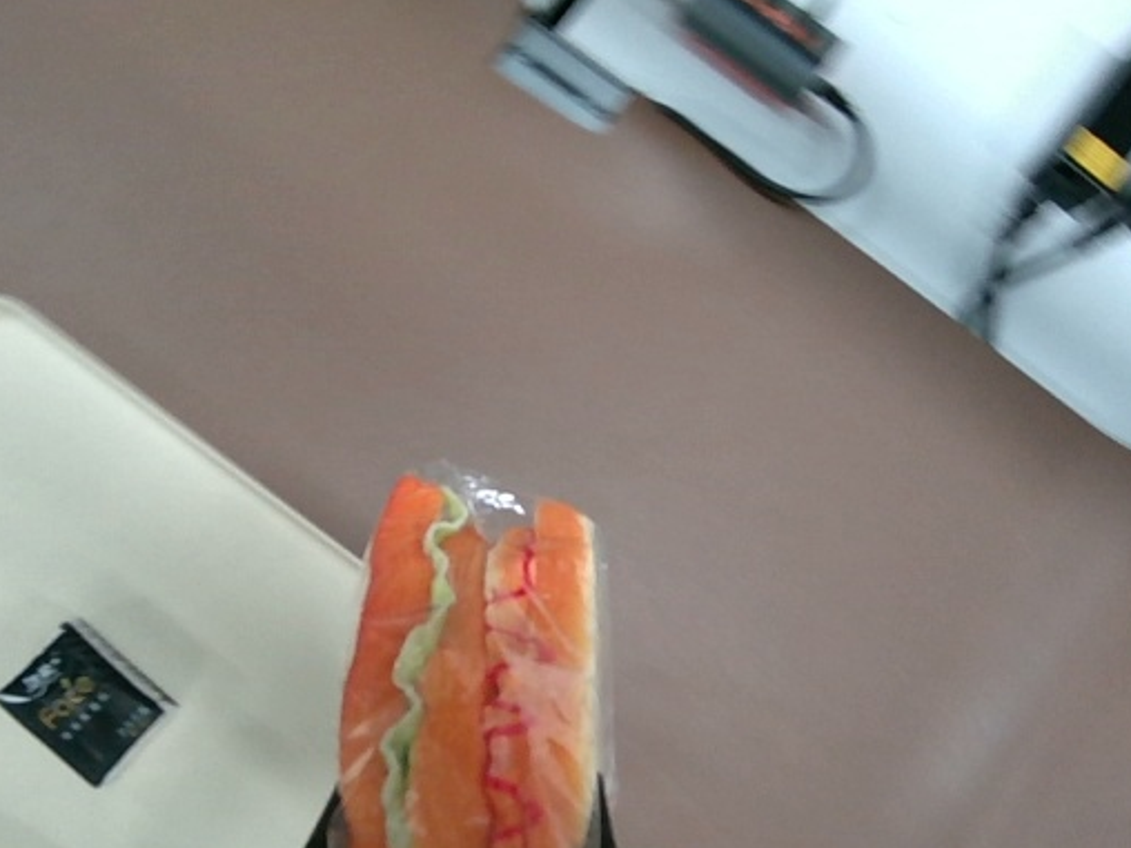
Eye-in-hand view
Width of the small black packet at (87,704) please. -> Just about 7cm.
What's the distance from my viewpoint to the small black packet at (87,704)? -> The small black packet at (87,704) sits about 44cm away.
